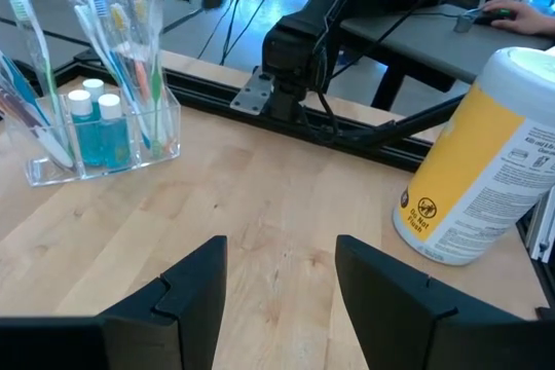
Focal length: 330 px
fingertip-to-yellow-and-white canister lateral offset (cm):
21 to the right
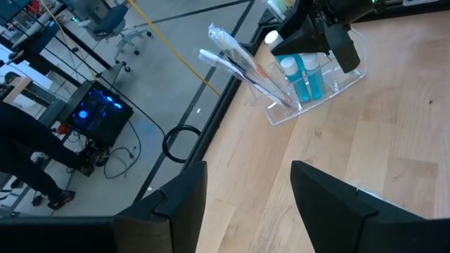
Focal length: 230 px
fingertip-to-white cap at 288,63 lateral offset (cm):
8 to the right
